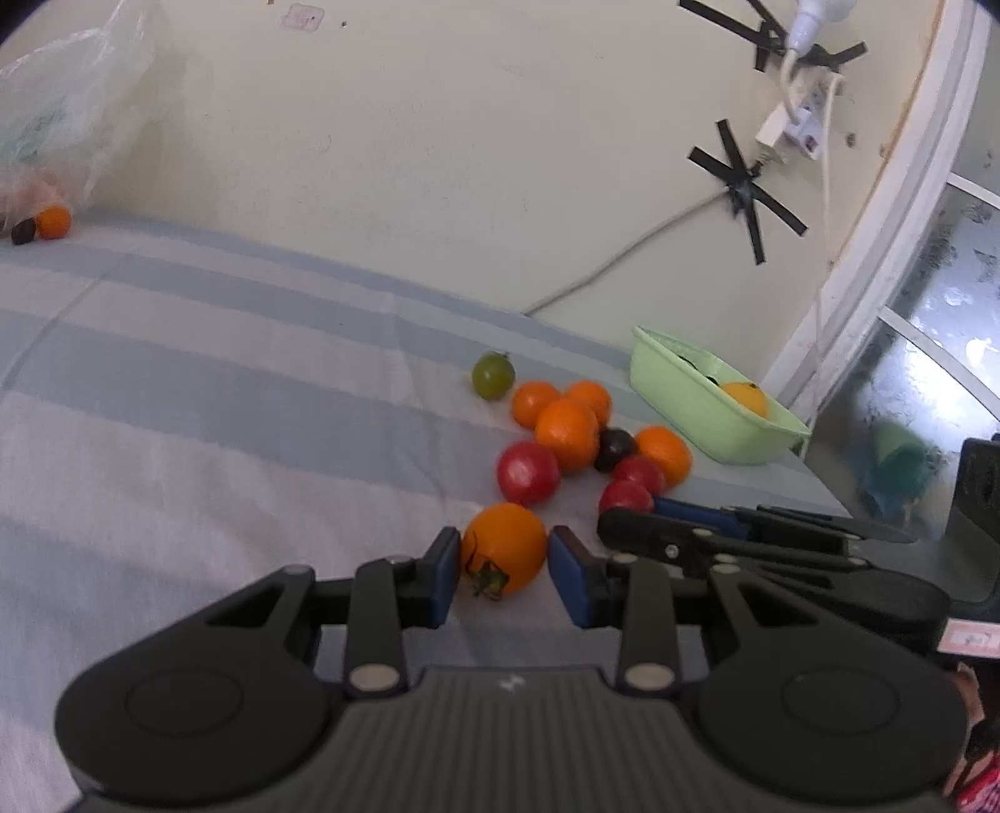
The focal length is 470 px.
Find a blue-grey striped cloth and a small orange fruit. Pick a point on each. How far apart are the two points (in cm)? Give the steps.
Blue-grey striped cloth: at (217, 410), depth ≈ 16.7 cm
Small orange fruit: at (567, 427), depth ≈ 22.7 cm
Offset across the image ≈ 15.1 cm
Depth offset = 22.7 - 16.7 = 6.0 cm
Total distance = √(offset across the image² + depth offset²) = √(15.1² + 6.0²) = 16.2 cm
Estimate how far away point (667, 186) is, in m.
0.441
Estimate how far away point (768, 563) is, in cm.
12.6
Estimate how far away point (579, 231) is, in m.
0.455
